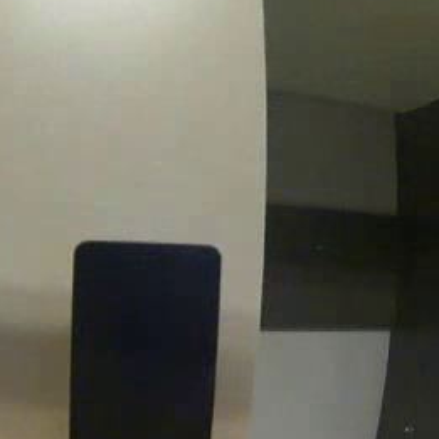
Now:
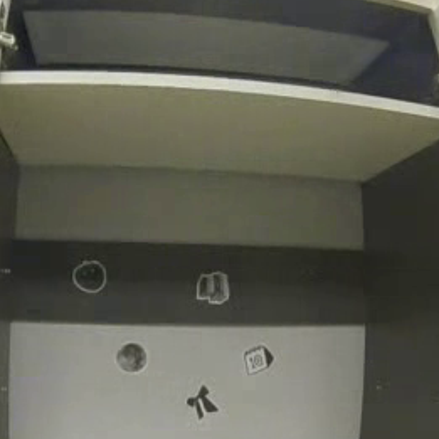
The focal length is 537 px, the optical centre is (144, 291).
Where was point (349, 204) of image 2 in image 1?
[376, 143]
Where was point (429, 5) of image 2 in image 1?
out of view
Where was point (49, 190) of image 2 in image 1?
out of view
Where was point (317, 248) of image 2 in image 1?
[327, 207]
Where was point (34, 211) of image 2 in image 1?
out of view
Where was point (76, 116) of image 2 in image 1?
out of view
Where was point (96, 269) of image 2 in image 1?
out of view
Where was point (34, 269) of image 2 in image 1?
out of view
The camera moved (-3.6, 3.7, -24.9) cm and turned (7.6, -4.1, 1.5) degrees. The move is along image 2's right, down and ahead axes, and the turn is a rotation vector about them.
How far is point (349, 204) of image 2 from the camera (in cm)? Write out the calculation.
In image 1: (376, 143)
Lens distortion: too large to triangulate
Estimated depth ≈ 68.1 cm
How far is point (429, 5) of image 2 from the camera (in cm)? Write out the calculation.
In image 1: out of view, so can't triangulate
Estimated depth ≈ 44.0 cm
